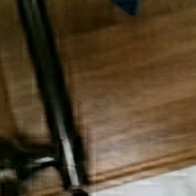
The point at (156, 0) appears at a camera distance of 35 centimetres.
The estimated depth of the brown tray @ (187, 90) from the camera is 34 centimetres.
The estimated depth of the handle @ (49, 90) from the camera is 27 centimetres.
From the viewpoint of this photo, the point at (110, 158) is 33 centimetres away.
